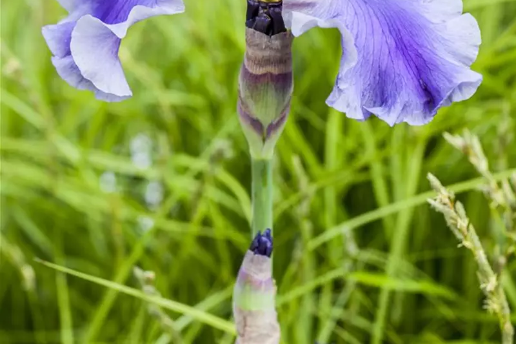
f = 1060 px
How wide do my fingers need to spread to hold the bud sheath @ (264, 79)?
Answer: Looks like 1.7 cm.
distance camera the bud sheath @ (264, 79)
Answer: 34.2 cm or so.
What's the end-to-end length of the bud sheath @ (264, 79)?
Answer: About 5.0 cm, I think.
